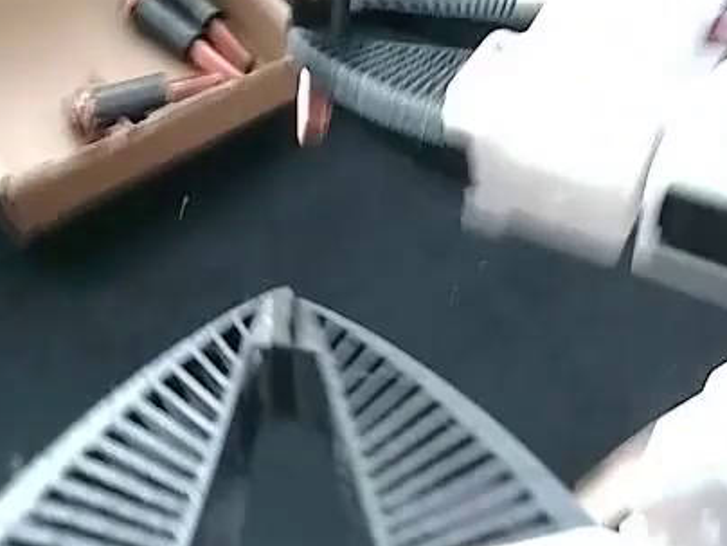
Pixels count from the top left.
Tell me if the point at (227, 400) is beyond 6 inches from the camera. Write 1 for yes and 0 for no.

0

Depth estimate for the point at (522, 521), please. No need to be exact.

3 inches

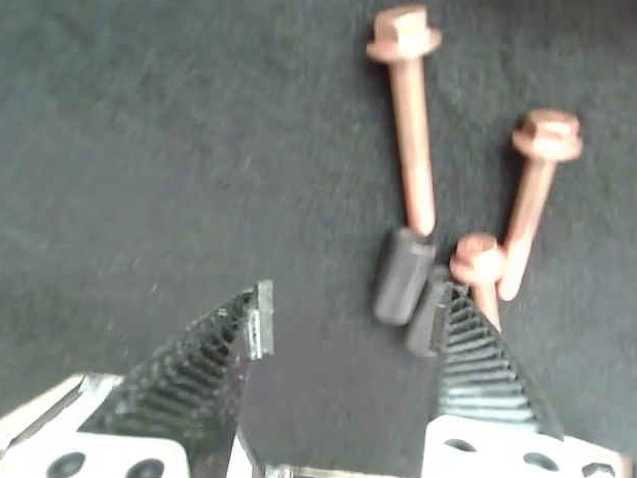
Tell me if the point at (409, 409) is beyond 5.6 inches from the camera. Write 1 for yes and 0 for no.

1

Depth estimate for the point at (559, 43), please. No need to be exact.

5 inches

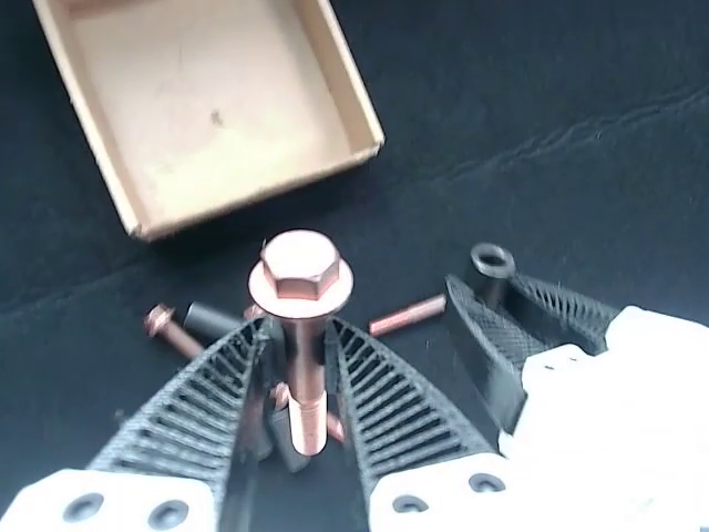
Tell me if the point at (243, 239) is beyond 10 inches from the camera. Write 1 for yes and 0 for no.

1

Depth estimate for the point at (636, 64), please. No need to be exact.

16 inches

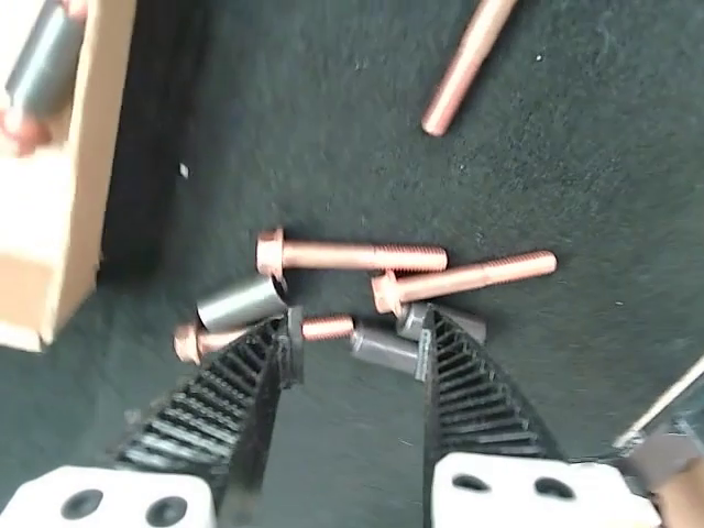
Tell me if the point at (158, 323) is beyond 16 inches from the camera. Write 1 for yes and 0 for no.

0

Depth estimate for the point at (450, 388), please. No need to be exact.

4 inches

